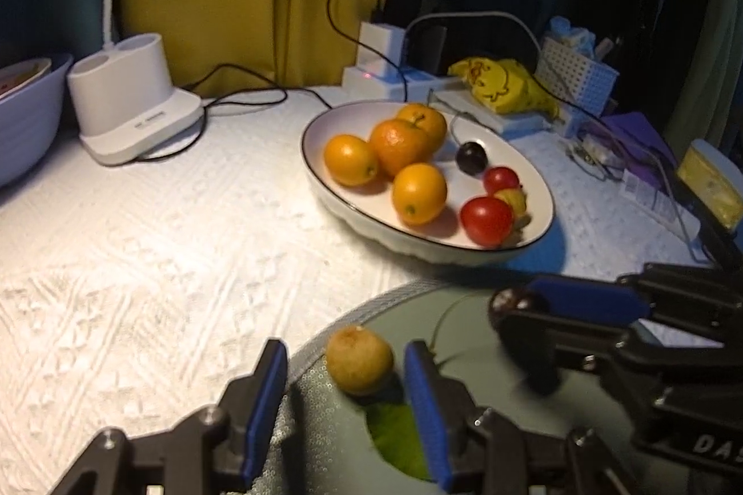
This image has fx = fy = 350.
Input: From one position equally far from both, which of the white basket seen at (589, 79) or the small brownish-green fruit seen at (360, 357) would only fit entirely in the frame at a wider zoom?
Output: the white basket
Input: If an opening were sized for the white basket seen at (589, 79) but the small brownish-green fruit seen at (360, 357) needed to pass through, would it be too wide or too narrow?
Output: too wide
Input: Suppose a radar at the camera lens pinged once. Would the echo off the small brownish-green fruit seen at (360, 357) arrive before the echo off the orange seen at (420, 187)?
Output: yes
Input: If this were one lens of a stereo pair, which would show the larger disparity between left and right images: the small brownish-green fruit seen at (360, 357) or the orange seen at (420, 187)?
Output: the small brownish-green fruit
